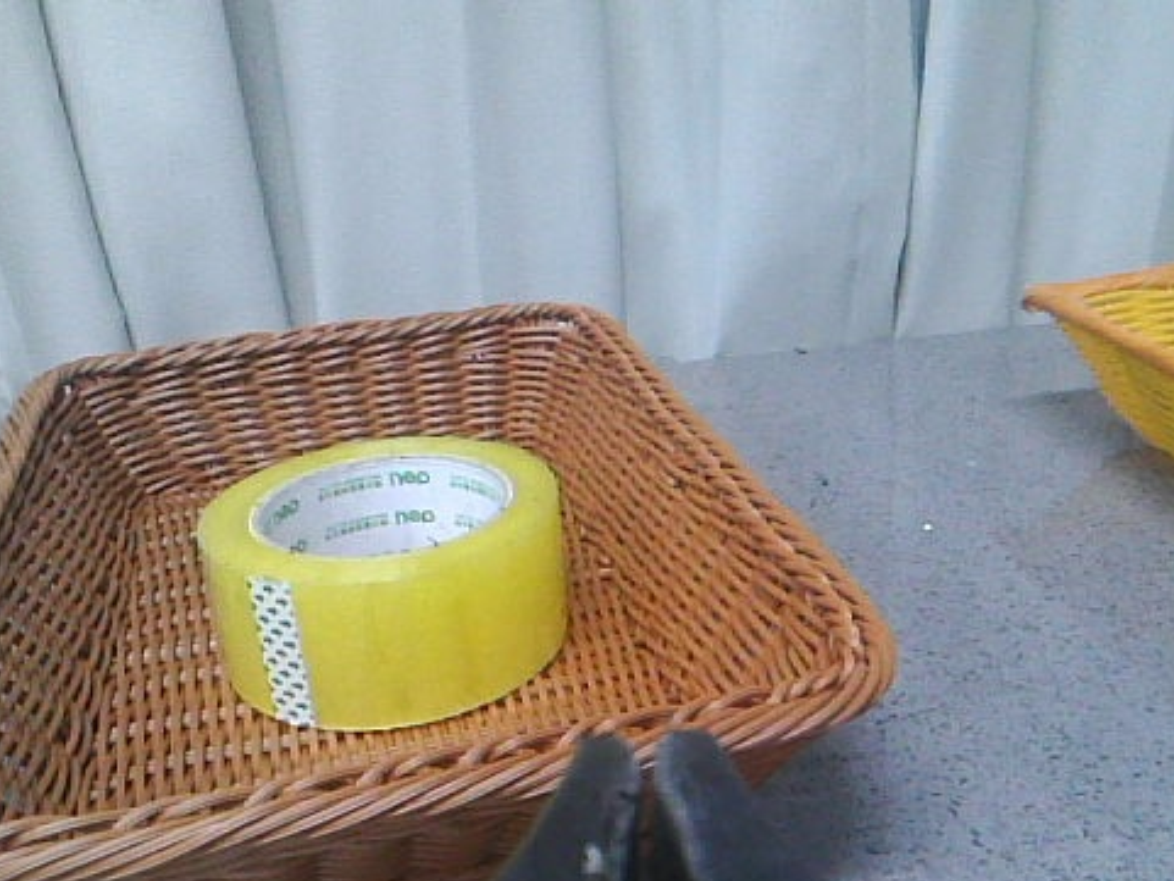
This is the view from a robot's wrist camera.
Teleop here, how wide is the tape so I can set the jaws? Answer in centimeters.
10.3 cm
